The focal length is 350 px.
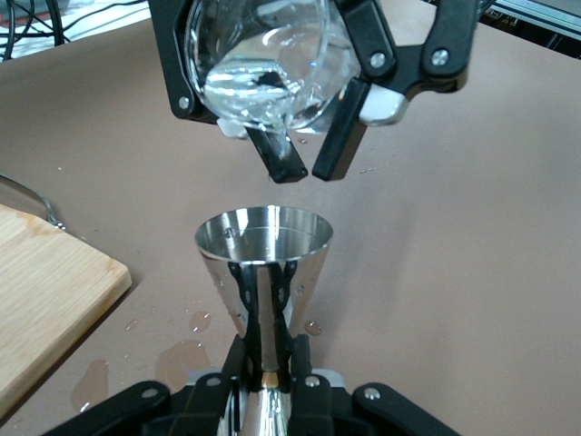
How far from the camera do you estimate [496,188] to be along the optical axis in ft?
1.334

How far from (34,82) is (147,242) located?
25.0cm

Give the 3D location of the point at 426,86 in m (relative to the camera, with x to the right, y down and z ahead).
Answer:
(0.050, -0.050, 0.131)

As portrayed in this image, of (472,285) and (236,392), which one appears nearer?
(236,392)

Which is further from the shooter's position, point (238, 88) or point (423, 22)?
point (423, 22)

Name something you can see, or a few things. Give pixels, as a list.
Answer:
- jigger [265,258]
- glass cup [263,67]

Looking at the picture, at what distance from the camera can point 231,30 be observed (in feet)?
0.464

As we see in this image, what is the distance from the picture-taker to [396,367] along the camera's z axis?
0.238m

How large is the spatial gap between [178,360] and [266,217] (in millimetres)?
128

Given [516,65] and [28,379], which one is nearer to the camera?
[28,379]

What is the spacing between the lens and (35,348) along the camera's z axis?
184mm

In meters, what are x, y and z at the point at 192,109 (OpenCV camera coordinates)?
(-0.044, -0.049, 0.154)

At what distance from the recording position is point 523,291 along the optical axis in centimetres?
30.7

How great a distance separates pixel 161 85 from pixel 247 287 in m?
0.379

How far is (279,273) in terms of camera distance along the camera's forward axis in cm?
10.4

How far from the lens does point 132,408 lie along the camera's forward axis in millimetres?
102

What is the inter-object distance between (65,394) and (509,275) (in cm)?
34.7

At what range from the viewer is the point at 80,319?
199 millimetres
